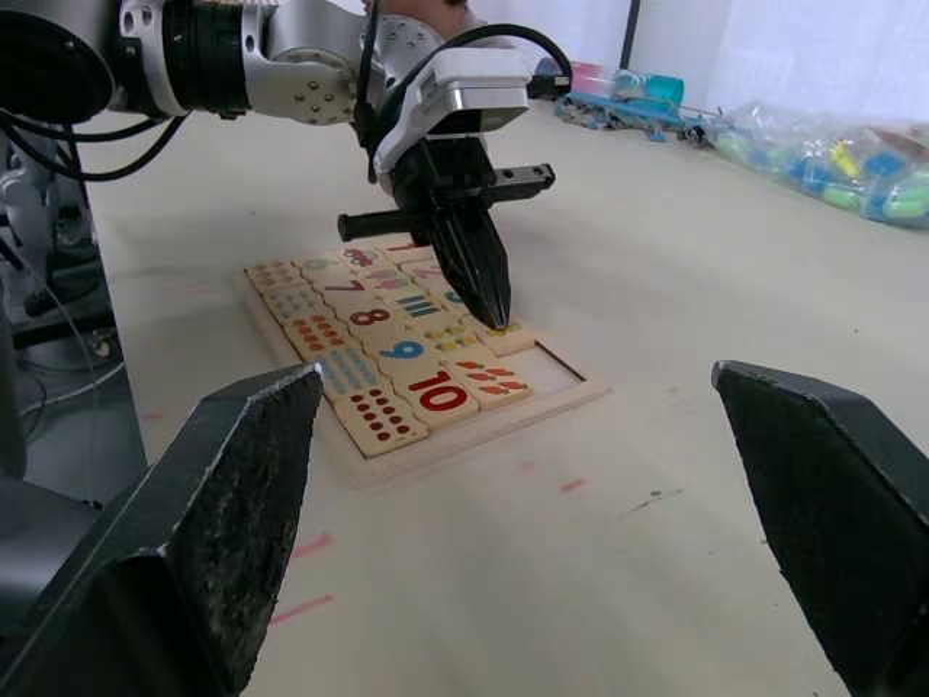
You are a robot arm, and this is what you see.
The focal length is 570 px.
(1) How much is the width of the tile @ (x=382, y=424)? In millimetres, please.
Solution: 28 mm
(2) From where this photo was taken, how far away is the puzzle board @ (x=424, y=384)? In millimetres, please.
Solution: 255 mm
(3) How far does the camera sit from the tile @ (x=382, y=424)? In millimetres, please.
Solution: 230 mm
